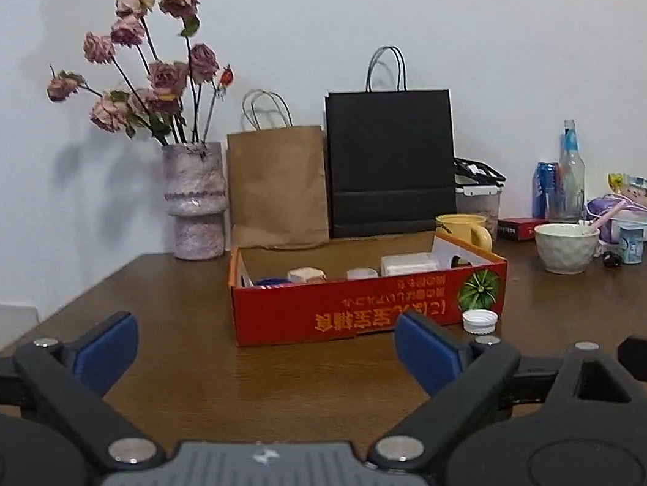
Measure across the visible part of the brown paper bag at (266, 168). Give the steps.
Real size ≈ 20.5 cm
Edge pixels: (228, 171), (323, 165)
Apparent size = √((323 - 228)² + (171 - 165)²) = 95 px
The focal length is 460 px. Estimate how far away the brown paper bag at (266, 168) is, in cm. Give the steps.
Distance = focal length × real size / apparent size = 460 × 20.5 / 95 = 99.3 cm
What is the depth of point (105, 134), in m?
1.024
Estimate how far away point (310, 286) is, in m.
0.473
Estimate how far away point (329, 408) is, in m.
0.349
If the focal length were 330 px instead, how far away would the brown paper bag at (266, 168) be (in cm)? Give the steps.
Distance = focal length × real size / apparent size = 330 × 20.5 / 95 = 71.2 cm
